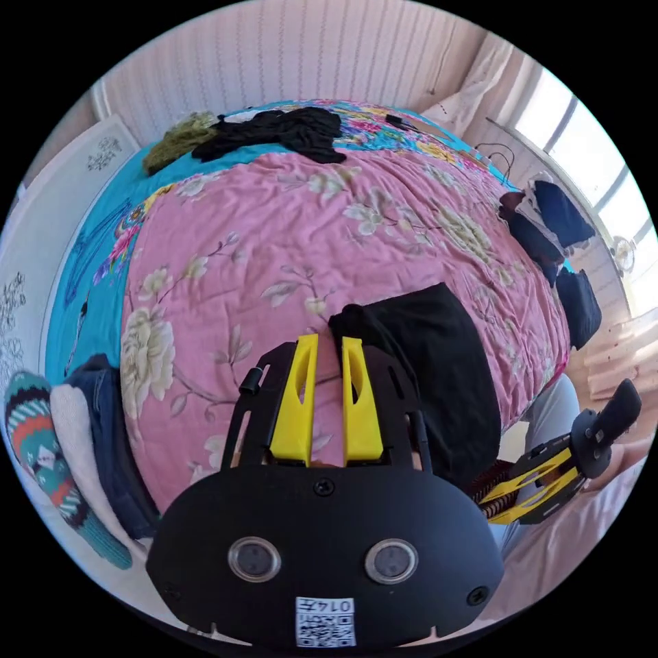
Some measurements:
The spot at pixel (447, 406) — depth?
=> 0.241 meters
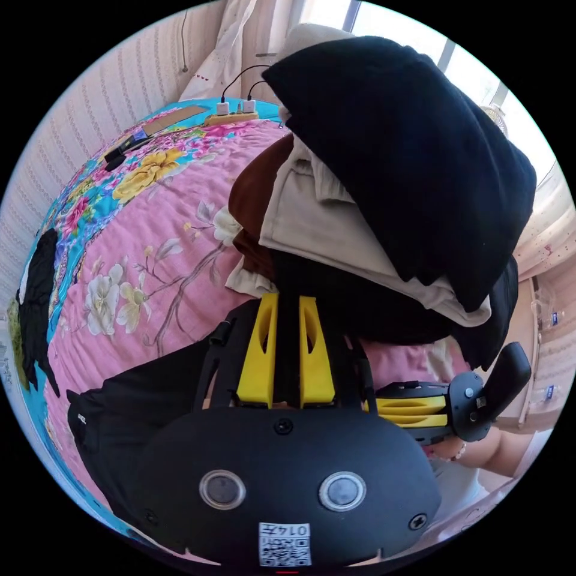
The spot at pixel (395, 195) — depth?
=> 0.073 meters
